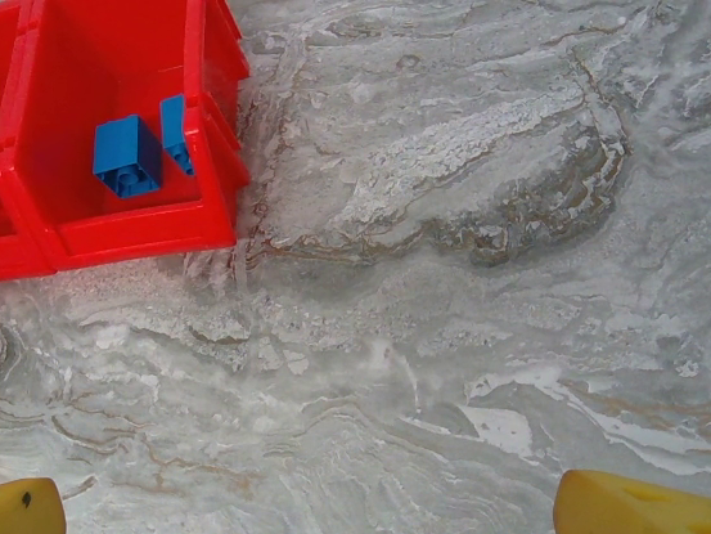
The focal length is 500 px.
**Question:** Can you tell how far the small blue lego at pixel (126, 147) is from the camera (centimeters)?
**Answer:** Roughly 32 cm

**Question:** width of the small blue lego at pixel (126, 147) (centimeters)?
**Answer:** Roughly 4 cm

